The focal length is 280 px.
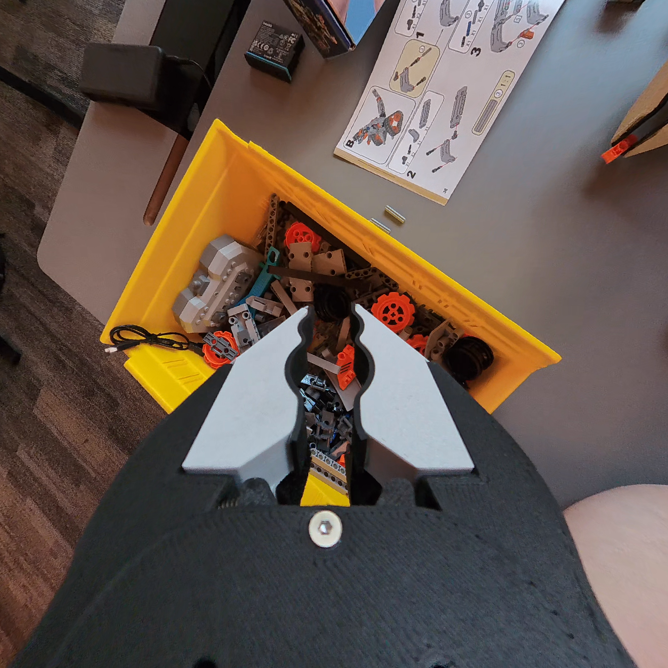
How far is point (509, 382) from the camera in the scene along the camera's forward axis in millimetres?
207

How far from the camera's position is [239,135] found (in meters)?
0.32

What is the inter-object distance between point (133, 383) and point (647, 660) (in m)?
1.64

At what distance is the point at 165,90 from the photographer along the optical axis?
0.33m

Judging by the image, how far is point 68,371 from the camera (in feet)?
4.79

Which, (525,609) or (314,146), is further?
(314,146)

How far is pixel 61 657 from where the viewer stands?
3.8cm

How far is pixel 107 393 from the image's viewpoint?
138.6cm

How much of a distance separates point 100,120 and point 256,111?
23.8 cm

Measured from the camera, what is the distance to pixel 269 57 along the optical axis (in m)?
0.29

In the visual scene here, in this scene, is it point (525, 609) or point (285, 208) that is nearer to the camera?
point (525, 609)

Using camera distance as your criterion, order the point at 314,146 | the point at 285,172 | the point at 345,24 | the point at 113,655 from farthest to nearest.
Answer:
the point at 314,146, the point at 345,24, the point at 285,172, the point at 113,655

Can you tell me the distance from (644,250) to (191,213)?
36.5cm

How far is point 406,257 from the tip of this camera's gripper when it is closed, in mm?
62

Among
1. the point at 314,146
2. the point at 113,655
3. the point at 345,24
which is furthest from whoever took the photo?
the point at 314,146

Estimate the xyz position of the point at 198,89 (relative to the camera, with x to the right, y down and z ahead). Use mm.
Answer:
(-160, -288, 330)

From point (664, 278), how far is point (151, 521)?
34.3 centimetres

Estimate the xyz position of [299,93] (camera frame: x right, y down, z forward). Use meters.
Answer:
(-0.036, -0.251, 0.293)

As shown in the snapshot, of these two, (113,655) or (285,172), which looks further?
(285,172)

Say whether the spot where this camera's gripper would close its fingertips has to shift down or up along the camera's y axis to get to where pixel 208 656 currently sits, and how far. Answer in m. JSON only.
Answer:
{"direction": "down", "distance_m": 0.058}

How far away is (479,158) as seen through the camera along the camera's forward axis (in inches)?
9.82

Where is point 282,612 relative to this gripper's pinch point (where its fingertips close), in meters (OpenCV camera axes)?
(-0.007, 0.055, -0.112)

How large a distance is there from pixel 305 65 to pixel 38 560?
8.608ft

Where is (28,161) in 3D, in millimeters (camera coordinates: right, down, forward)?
(-1611, -909, 1475)

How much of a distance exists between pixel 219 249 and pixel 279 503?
0.22 m

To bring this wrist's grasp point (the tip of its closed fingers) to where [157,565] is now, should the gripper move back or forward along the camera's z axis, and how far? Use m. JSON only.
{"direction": "back", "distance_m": 0.107}

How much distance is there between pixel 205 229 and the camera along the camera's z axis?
257mm
